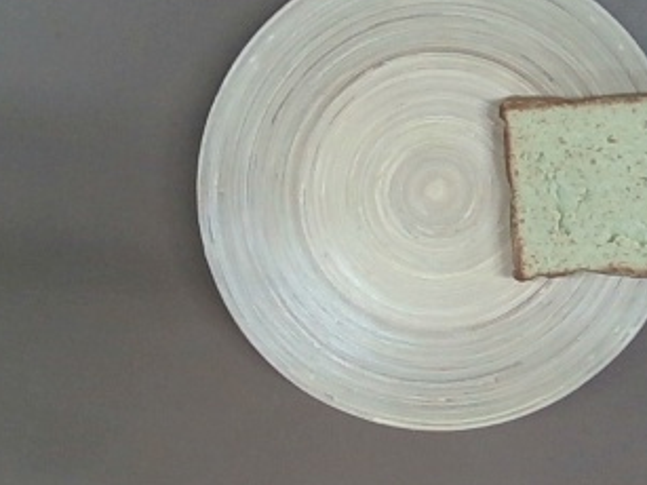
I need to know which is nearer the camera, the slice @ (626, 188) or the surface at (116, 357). slice @ (626, 188)
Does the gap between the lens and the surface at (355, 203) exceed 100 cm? No
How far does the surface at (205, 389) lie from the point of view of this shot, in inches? 22.6
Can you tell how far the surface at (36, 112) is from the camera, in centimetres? 53.2
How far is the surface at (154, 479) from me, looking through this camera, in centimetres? 59.1
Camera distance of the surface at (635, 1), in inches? 19.5
